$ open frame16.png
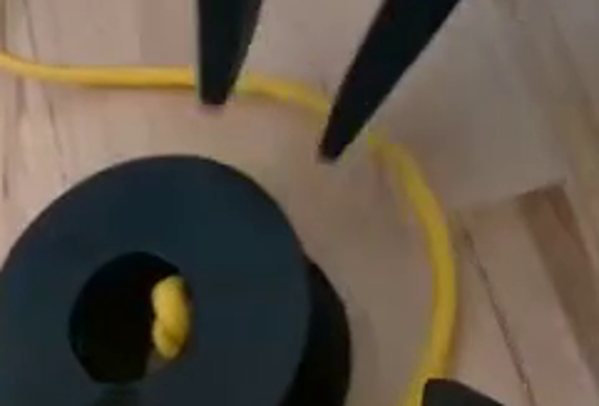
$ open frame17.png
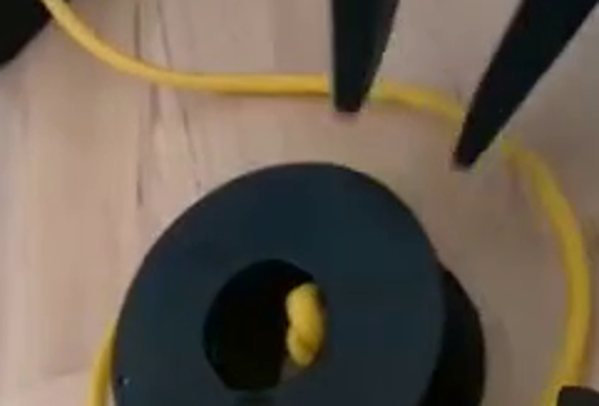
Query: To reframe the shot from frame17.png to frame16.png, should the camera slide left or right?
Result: right
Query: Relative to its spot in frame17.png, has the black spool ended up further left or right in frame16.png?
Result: left
